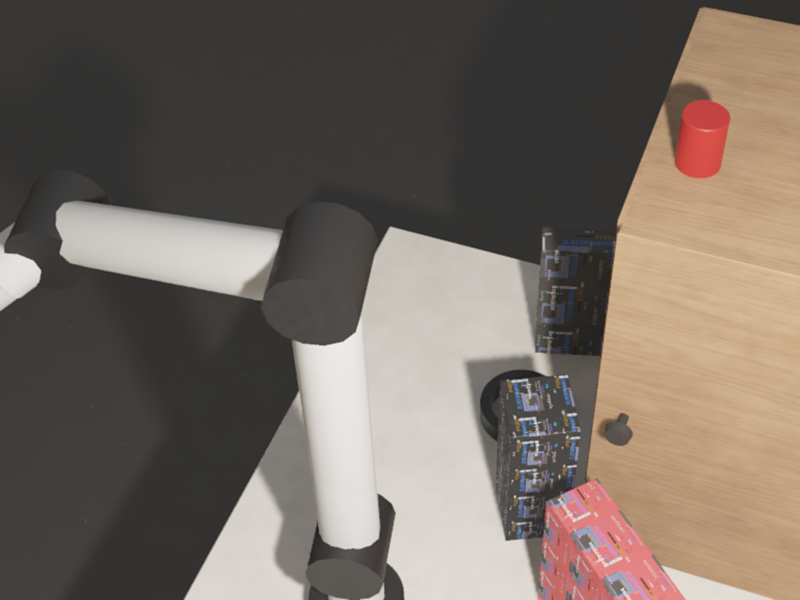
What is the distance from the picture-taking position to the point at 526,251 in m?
2.867

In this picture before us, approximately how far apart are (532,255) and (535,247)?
24mm

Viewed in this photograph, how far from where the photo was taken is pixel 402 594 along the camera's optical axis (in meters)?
1.459

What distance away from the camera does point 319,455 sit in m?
1.230

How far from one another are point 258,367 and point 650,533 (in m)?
1.329

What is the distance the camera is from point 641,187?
120.7 cm

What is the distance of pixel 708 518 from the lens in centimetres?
141.4

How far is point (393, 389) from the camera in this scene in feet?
5.533

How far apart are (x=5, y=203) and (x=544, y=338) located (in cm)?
169.6

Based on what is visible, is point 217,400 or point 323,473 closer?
point 323,473

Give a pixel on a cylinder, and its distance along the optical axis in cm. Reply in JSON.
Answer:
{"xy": [702, 139], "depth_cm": 117.8}

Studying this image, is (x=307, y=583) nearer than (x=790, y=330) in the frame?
No

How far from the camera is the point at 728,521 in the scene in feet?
4.611

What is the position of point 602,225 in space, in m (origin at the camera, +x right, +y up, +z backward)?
(0.430, 0.158, -2.912)

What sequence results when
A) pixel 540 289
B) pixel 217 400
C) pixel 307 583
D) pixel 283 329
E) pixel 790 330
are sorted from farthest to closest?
pixel 217 400 → pixel 540 289 → pixel 307 583 → pixel 790 330 → pixel 283 329

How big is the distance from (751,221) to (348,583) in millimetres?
530

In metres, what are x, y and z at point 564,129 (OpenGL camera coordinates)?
(0.374, 0.388, -3.122)

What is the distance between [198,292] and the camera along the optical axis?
2.815 meters
